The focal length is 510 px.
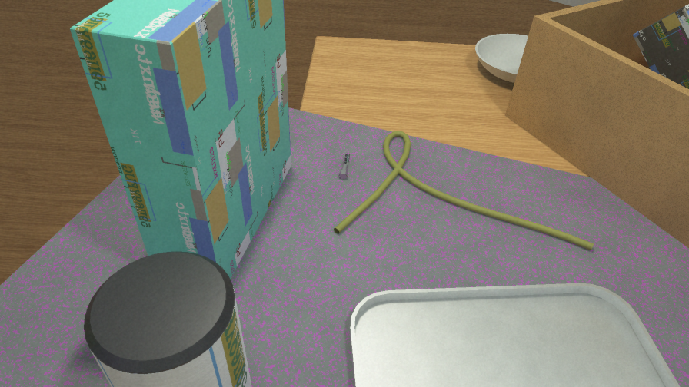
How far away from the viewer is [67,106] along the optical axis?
5.850ft

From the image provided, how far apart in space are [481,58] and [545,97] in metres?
0.134

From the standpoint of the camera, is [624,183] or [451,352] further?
[624,183]

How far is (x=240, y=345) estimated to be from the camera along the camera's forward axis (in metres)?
0.283

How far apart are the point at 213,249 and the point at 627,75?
384 millimetres

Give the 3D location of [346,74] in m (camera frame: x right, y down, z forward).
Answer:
(0.002, -0.156, 0.659)

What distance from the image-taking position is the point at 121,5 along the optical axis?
0.941 ft

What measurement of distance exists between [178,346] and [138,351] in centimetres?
1.8

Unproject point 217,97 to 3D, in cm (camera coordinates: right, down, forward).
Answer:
(-8.0, -6.1, 31.9)

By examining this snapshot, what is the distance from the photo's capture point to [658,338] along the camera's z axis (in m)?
0.379

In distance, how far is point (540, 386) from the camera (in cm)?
34.4

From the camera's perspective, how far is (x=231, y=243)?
1.284ft

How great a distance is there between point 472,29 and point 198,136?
90.50 inches

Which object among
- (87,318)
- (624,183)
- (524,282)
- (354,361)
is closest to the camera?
(87,318)

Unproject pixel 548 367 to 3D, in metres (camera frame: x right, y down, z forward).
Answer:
(0.143, 0.122, 0.355)

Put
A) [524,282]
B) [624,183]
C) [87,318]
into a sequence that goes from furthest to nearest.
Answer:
[624,183]
[524,282]
[87,318]

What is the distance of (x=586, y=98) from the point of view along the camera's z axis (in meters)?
0.493

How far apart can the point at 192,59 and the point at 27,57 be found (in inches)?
85.46

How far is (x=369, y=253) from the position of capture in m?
0.432

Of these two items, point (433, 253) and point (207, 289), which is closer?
point (207, 289)

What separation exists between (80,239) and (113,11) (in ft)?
0.748

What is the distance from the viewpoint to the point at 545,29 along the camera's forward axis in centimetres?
51.0
